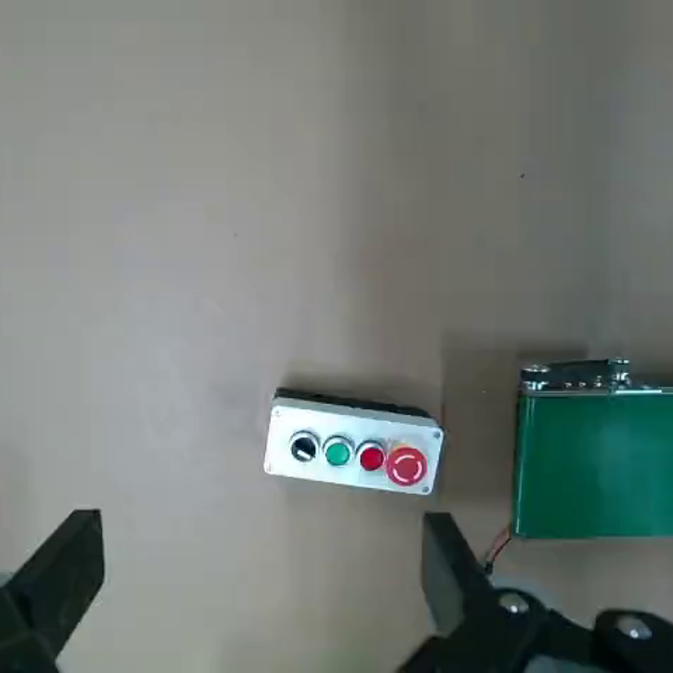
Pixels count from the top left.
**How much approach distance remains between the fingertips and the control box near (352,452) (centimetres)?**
Roughly 36.4 cm

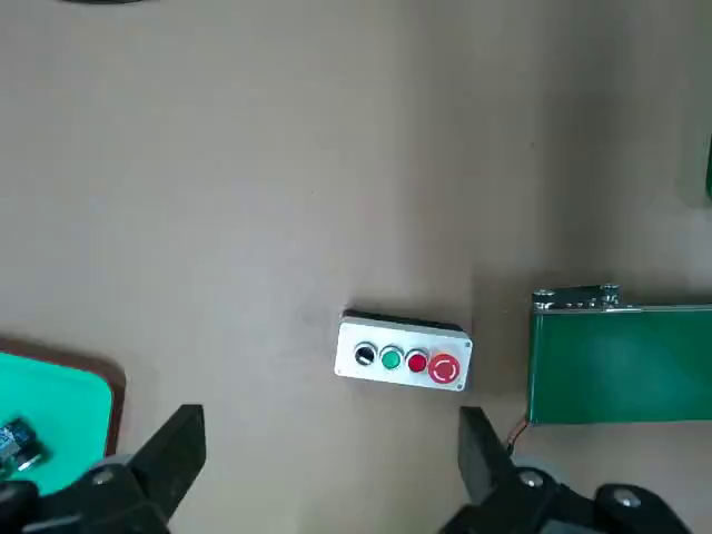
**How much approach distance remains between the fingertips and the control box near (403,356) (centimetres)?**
Roughly 38.2 cm

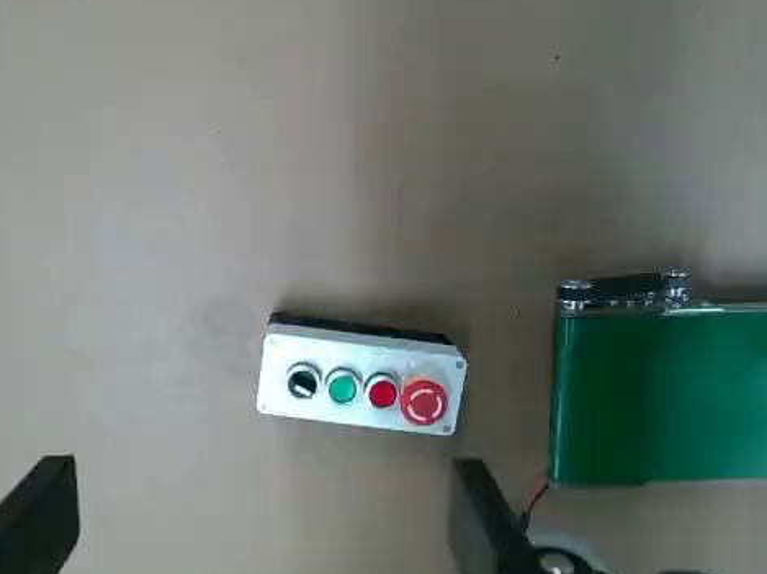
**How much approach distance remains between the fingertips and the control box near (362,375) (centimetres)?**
Roughly 36.4 cm

